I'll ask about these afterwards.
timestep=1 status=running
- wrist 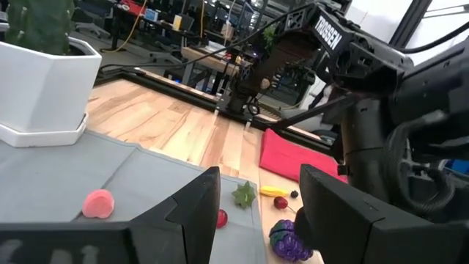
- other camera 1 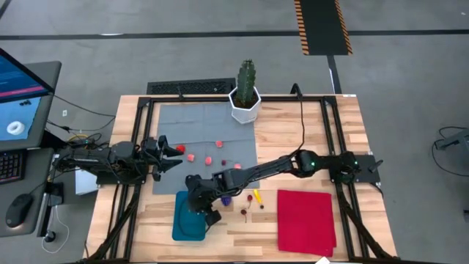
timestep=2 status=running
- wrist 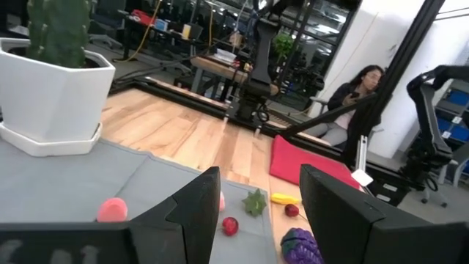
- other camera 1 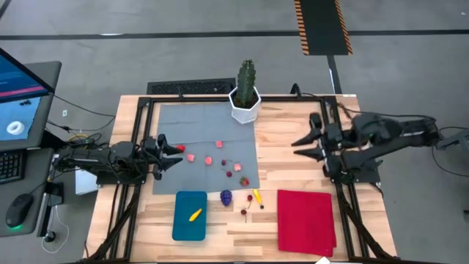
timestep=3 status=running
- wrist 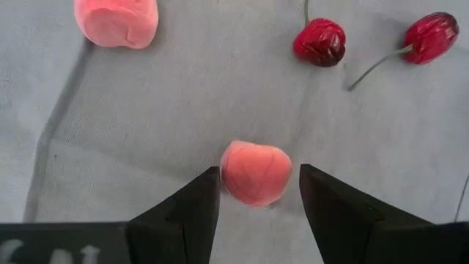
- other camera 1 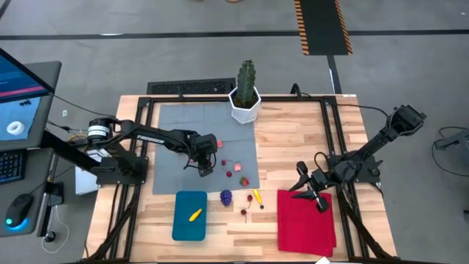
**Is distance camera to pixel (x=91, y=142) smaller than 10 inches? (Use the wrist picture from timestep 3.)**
yes

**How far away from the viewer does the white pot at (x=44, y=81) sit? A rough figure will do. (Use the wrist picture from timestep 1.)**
approximately 11 inches

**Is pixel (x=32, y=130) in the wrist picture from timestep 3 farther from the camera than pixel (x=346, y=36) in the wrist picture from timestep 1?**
no

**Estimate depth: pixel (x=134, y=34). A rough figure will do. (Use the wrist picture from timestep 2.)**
approximately 166 inches

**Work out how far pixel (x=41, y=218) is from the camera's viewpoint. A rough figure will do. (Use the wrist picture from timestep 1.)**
approximately 10 inches

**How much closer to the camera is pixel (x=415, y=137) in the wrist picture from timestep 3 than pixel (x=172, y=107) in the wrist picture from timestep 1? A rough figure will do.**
21 inches

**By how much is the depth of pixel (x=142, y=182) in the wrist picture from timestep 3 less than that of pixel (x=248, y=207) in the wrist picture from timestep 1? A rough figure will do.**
11 inches

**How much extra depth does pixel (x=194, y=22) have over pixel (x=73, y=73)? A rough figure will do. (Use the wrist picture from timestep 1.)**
approximately 135 inches

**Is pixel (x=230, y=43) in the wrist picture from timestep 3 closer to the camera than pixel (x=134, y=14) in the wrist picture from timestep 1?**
yes

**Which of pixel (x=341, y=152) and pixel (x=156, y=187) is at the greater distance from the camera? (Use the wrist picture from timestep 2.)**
pixel (x=341, y=152)

